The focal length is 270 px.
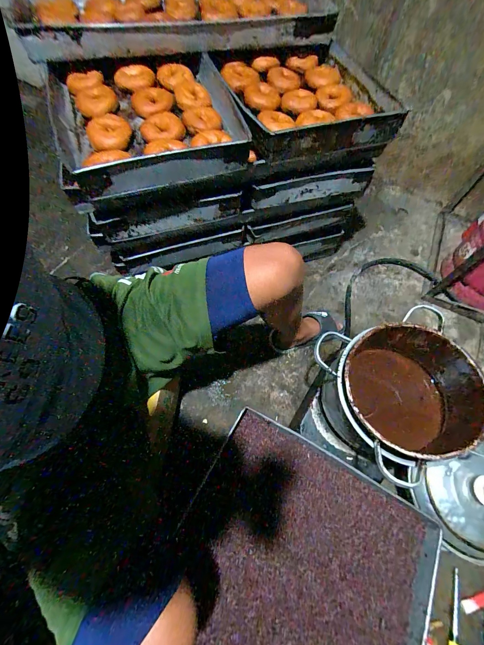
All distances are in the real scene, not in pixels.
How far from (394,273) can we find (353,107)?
0.606 metres

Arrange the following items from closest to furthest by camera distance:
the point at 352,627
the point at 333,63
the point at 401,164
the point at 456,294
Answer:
the point at 352,627, the point at 333,63, the point at 456,294, the point at 401,164

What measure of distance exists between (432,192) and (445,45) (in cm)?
55.0

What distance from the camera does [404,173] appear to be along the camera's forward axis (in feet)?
4.339

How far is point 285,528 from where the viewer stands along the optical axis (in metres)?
0.538

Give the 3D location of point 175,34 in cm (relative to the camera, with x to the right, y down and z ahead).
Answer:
(-17.0, -74.0, 69.8)

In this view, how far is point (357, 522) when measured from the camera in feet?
1.781

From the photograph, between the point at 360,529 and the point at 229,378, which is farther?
the point at 229,378

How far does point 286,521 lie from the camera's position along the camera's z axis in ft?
1.787

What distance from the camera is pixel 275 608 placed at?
1.596 ft

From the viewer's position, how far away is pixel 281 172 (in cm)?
66.3

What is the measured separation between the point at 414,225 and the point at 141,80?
129.6cm

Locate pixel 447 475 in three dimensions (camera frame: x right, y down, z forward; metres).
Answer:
(0.452, 0.338, 0.600)

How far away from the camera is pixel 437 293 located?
1.008 m

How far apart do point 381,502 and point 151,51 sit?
1.235m

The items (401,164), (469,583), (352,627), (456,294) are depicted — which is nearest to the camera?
(352,627)

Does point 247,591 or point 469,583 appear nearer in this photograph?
point 247,591

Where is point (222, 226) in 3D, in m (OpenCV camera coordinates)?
(-0.052, -0.262, 0.739)

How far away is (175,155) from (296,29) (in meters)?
0.566

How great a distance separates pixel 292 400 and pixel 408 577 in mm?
431

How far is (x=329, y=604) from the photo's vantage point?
48.8 centimetres

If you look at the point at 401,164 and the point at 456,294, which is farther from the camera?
the point at 401,164

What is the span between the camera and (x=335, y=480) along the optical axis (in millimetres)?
577
